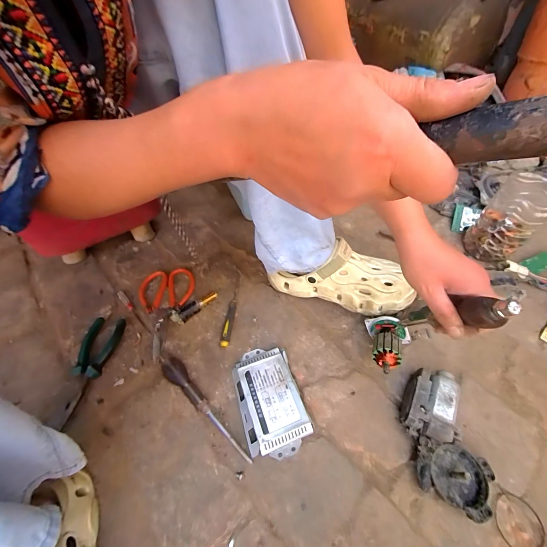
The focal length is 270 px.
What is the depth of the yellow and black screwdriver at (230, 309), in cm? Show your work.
Edge pixels: (239, 273), (223, 348)
Actual span across the view ≈ 14.9 cm
Span in pixels = √((239 - 223)² + (348 - 273)²) = 77 px
Depth = focal length · actual span / span in pixels = 270 · 14.9 / 77 = 52.2 cm
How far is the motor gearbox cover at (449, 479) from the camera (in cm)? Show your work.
Edge pixels: (418, 437), (488, 520)
Actual span across the view ≈ 14.1 cm
Span in pixels = √((488 - 418)² + (520 - 437)²) = 109 px
Depth = focal length · actual span / span in pixels = 270 · 14.1 / 109 = 34.9 cm
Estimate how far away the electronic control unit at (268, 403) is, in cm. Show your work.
Edge pixels: (257, 349), (283, 458)
Actual span across the view ≈ 17.5 cm
Span in pixels = √((283 - 257)² + (458 - 349)²) = 112 px
Depth = focal length · actual span / span in pixels = 270 · 17.5 / 112 = 42.2 cm
